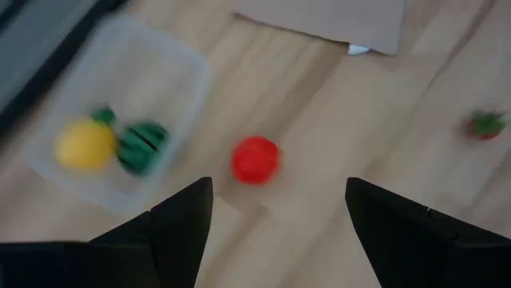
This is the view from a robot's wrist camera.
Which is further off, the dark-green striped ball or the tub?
the tub
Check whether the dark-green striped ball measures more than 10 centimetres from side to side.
no
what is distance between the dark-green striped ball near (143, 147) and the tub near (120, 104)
8.6 centimetres
